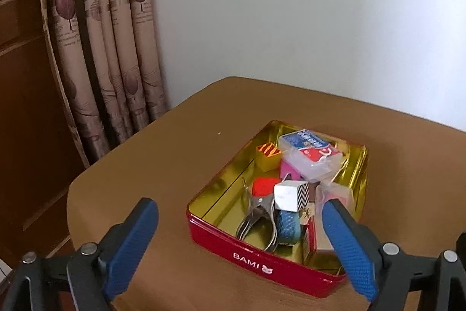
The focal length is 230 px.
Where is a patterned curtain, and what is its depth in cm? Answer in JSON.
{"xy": [103, 22], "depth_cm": 64.9}
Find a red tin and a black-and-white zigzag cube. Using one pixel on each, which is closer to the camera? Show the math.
Red tin: pixel (266, 263), depth ≈ 19.7 cm
Black-and-white zigzag cube: pixel (292, 194), depth ≈ 25.2 cm
Depths: 19.7 < 25.2
Closer to the camera: red tin
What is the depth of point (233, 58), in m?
0.77
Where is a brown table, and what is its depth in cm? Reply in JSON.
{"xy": [167, 159], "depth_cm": 39.6}
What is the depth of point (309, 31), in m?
0.61
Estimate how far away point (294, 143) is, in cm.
34.2
